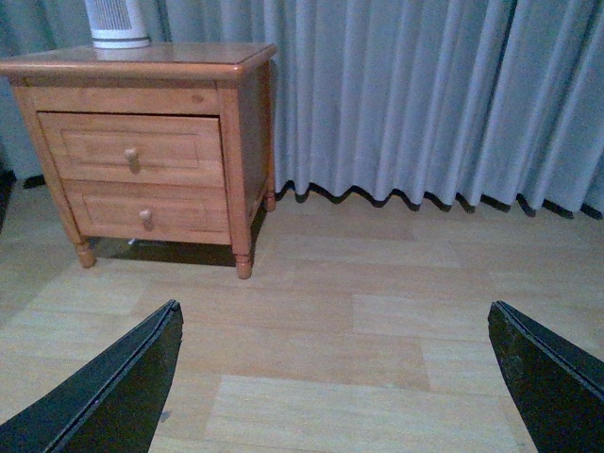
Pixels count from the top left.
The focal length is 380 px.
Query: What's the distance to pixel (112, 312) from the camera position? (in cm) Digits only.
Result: 86.3
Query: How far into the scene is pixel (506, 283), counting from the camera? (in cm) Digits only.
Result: 95.2
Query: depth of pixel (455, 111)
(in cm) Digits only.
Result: 106.1
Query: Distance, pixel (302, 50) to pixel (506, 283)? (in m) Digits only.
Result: 0.808
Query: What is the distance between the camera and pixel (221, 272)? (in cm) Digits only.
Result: 99.6
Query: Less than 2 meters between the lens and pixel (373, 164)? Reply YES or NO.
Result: YES
